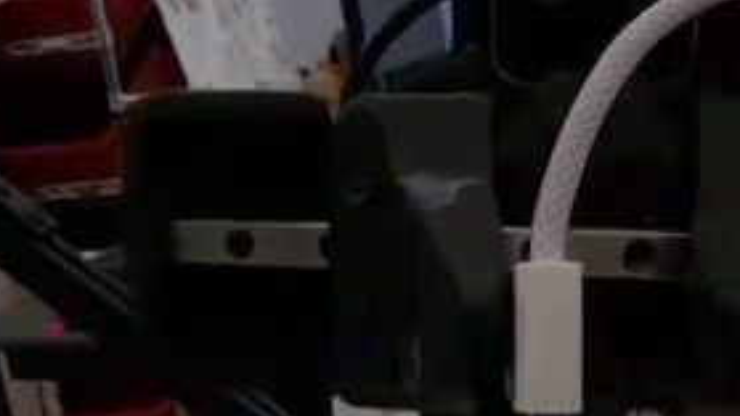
Input: From where this photo was taken, how far away is the spot at (x=712, y=75)?
Output: 19 centimetres.
Input: From where this photo was taken, how far away is the spot at (x=226, y=49)?
Output: 223 centimetres.
Input: From where this photo was taken, how far away is the spot at (x=200, y=67)?
Output: 206 centimetres.
Input: From where this photo was taken, how far away is the spot at (x=232, y=6)?
Output: 236 centimetres.
Input: From where this photo was taken, how far away is the spot at (x=136, y=27)?
Output: 197 centimetres.
Input: From where this photo was taken, how far away is the spot at (x=651, y=117)?
Output: 19 centimetres.
Input: What's the distance from my viewpoint to the spot at (x=118, y=343)?
Output: 39 centimetres.
